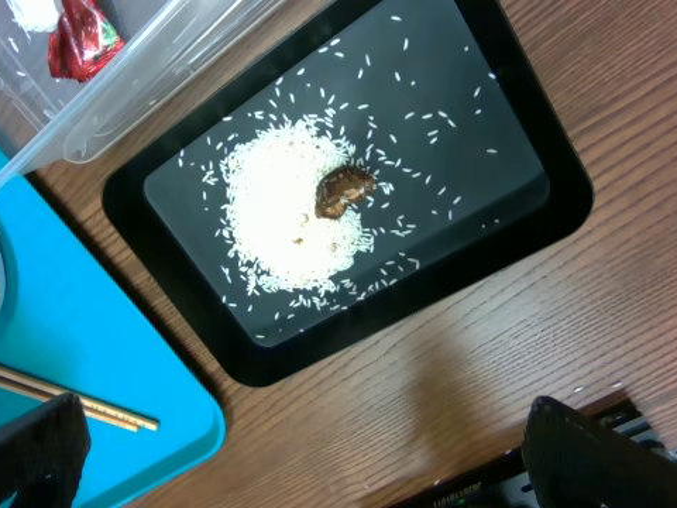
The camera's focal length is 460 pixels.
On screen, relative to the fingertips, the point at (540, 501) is lower.
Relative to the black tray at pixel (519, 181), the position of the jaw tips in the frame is lower.
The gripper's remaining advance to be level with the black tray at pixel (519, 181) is 22.3cm.
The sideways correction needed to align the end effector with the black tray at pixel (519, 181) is 14.1cm to the right.
